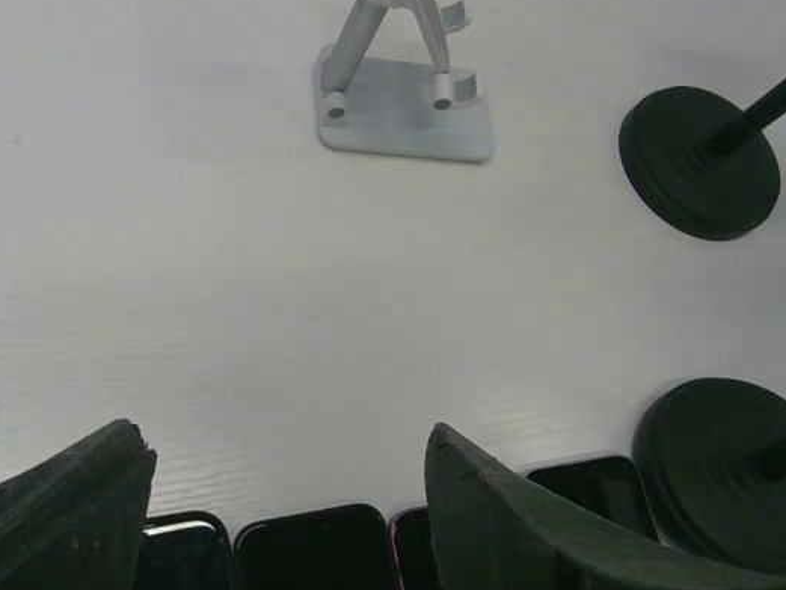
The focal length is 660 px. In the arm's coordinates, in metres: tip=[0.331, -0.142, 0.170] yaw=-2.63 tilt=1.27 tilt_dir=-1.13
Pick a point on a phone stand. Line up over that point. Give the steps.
Phone stand: at (400, 109)
Where the gripper would land: (223, 518)
Offset right in the picture ≈ 0.093 m
Offset up in the picture ≈ 0.240 m
Picture right, in the arm's axes = (cos(yaw), sin(yaw)) = (cos(-2.63), sin(-2.63)) = (-0.872, -0.490)
Picture up, in the arm's axes = (-sin(yaw), cos(yaw)) = (0.490, -0.872)
Move = offset right × picture right + offset up × picture up = 0.093 × (-0.872, -0.490) + 0.240 × (0.490, -0.872) = (0.037, -0.255) m
Target = tip + move = (0.331, -0.142) + (0.037, -0.255) = (0.368, -0.397) m
Distance to move = √(0.037² + (-0.255)²) = 0.258 m
Lined up before moving (within 0.02 m)? 0.258 ≥ 0.02, so no
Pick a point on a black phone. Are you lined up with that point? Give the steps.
Black phone: at (414, 540)
Where the gripper would land: (223, 518)
Offset right in the picture ≈ 0.090 m
Offset up in the picture ≈ -0.007 m
Picture right, in the arm's axes = (cos(yaw), sin(yaw)) = (cos(-2.63), sin(-2.63)) = (-0.872, -0.490)
Picture up, in the arm's axes = (-sin(yaw), cos(yaw)) = (0.490, -0.872)
Move = offset right × picture right + offset up × picture up = 0.090 × (-0.872, -0.490) + (-0.007) × (0.490, -0.872) = (-0.082, -0.038) m
Target = tip + move = (0.331, -0.142) + (-0.082, -0.038) = (0.249, -0.180) m
Distance to move = √((-0.082)² + (-0.038)²) = 0.090 m
Lined up (within 0.02 m)? 0.090 ≥ 0.02, so no
